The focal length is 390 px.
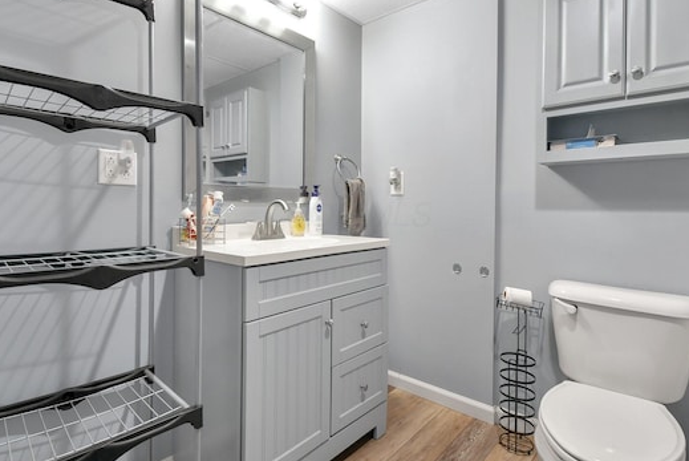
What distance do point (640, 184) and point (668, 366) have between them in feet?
2.24

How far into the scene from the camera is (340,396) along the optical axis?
5.32 feet

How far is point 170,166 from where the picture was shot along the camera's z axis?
4.96 ft

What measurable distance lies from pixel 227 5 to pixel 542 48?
4.46 feet

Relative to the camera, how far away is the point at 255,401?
4.25 feet

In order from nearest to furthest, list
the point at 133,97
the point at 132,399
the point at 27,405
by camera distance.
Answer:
1. the point at 133,97
2. the point at 27,405
3. the point at 132,399

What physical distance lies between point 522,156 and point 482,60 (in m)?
0.52

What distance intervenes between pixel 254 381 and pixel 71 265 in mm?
637

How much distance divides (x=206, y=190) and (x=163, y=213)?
21 cm

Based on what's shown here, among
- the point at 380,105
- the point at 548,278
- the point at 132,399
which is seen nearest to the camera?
the point at 132,399

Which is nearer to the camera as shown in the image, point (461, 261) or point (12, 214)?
point (12, 214)

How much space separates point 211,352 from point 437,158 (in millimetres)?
1451

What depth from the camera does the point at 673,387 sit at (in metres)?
1.40

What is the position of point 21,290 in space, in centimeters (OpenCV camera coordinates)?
(-99, 18, 121)

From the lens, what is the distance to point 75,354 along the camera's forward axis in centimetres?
132

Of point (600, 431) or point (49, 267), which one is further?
point (600, 431)

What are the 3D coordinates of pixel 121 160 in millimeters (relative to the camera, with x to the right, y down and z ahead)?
(-789, -251, 1377)

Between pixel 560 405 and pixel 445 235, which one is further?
pixel 445 235

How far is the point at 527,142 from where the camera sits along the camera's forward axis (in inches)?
72.1

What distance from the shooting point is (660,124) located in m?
1.50

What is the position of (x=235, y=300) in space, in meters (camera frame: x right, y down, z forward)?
(-0.35, 0.22, 1.28)

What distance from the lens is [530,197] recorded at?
6.02ft

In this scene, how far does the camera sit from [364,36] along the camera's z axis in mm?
2377
